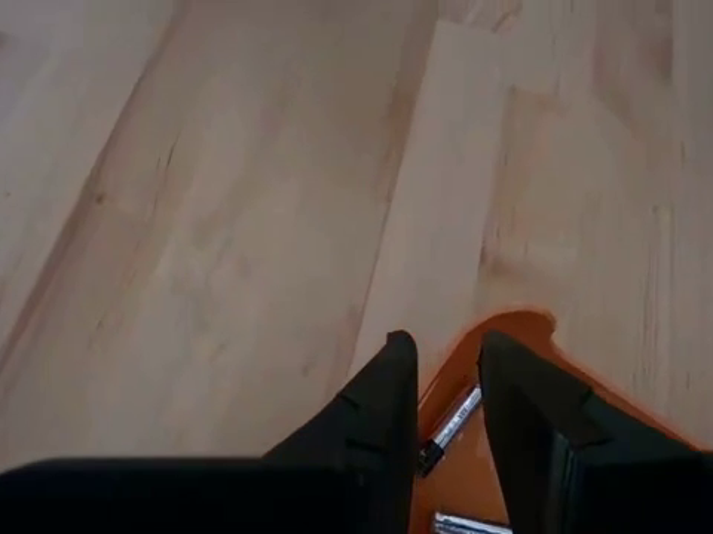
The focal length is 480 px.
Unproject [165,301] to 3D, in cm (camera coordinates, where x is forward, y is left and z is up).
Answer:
(21.1, 8.1, -1.5)

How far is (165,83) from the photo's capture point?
24.9cm

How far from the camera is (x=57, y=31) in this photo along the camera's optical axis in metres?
0.258

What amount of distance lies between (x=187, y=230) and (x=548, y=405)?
0.623ft

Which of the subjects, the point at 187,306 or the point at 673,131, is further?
the point at 673,131

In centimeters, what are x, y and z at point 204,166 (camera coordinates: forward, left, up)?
(23.4, 7.1, 4.7)

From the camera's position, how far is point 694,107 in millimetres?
254

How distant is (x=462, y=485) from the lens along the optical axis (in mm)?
183

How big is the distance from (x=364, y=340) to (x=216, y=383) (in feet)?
0.206

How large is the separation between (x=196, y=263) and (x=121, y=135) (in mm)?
77

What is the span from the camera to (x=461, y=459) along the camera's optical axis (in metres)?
0.186

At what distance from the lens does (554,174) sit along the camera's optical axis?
0.237m

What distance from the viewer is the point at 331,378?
20.1 cm

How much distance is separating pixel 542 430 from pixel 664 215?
216mm

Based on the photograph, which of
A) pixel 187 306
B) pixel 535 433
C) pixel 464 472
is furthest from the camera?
pixel 187 306

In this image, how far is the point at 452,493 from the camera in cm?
18.2

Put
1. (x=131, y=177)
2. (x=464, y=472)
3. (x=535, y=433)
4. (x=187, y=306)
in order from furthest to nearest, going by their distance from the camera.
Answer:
(x=131, y=177)
(x=187, y=306)
(x=464, y=472)
(x=535, y=433)

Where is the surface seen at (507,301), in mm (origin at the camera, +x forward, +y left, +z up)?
(214, -69, -16)

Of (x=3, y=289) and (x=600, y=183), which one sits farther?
(x=600, y=183)

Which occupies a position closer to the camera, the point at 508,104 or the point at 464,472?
the point at 464,472

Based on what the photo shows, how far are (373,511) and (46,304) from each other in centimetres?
20.5

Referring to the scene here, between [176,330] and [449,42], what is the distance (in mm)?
206

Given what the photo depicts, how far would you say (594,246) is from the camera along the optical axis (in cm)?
22.4
